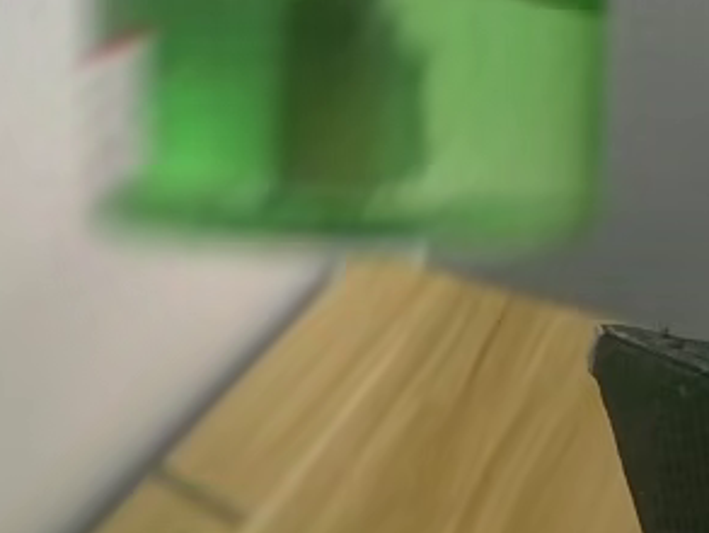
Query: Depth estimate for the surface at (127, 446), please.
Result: 0.367 m
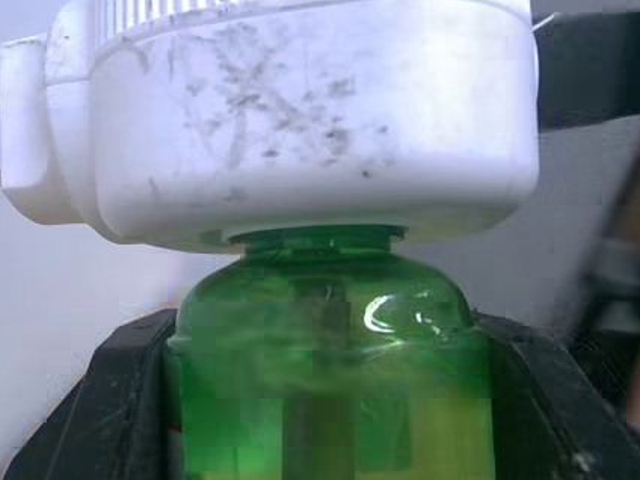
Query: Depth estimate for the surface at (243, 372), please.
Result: 0.067 m
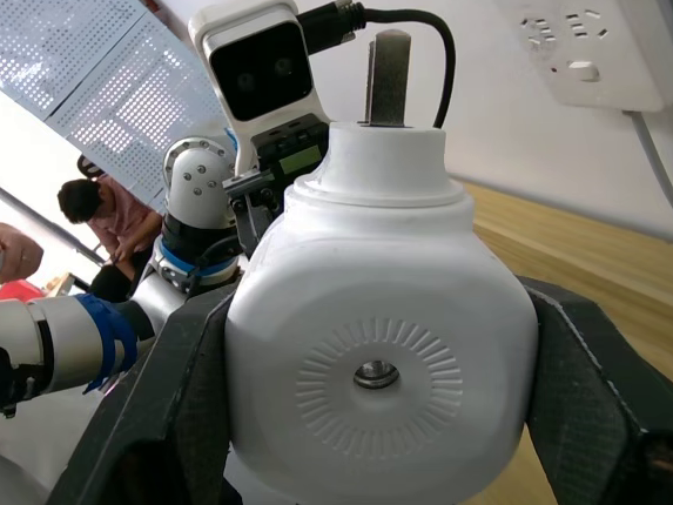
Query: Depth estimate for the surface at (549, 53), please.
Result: 0.286 m
